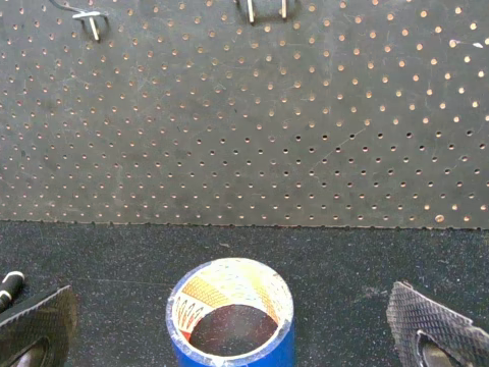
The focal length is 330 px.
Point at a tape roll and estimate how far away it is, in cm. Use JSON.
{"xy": [231, 281], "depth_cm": 27.2}
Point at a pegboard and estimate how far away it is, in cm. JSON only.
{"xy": [359, 113], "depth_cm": 30.7}
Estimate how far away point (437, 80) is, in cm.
28.3
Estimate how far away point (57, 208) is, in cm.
42.9
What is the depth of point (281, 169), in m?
0.346
